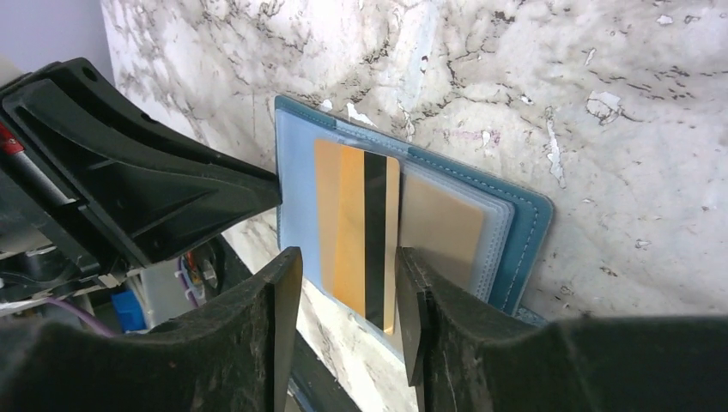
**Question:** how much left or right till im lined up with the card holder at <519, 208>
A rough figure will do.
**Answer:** 6 cm to the right

